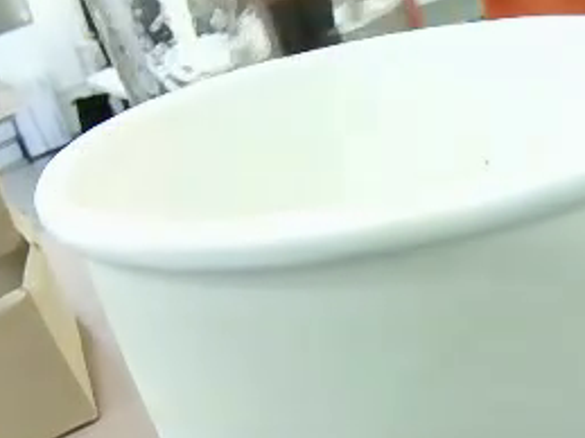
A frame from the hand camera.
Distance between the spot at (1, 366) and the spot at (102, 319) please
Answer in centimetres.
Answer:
Estimated: 17.0 cm.
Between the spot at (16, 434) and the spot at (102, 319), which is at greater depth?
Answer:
The spot at (102, 319), it's more distant.
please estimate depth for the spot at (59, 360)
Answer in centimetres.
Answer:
45.2 cm, roughly.
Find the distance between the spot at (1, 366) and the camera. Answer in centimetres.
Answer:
The depth is 43.8 cm.
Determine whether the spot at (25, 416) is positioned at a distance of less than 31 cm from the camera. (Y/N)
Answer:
N
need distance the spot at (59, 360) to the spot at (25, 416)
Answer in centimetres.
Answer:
4.0 cm or so.
